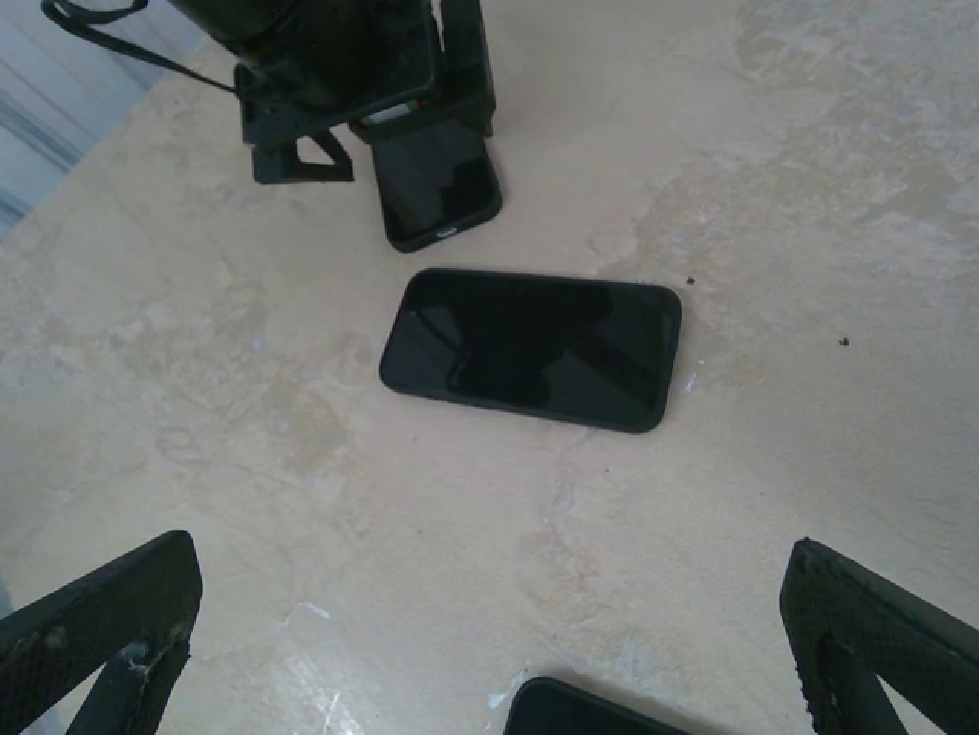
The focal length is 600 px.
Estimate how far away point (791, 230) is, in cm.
29.0
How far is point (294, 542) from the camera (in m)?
0.311
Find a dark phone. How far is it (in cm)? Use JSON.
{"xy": [575, 351], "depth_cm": 29.6}
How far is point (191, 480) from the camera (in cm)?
35.1
